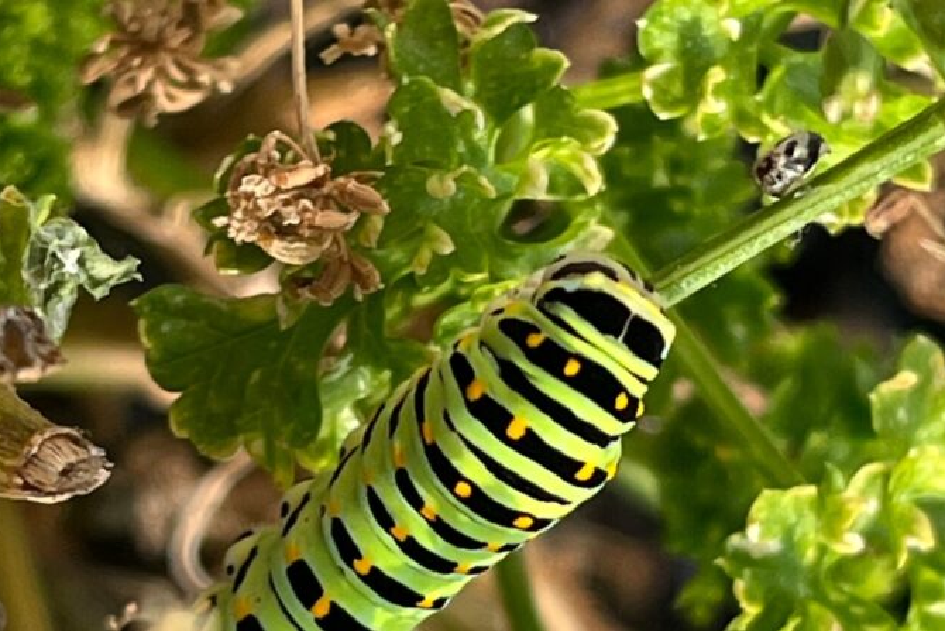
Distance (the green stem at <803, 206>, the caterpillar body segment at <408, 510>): 3 cm
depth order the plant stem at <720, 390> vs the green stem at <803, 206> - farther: the plant stem
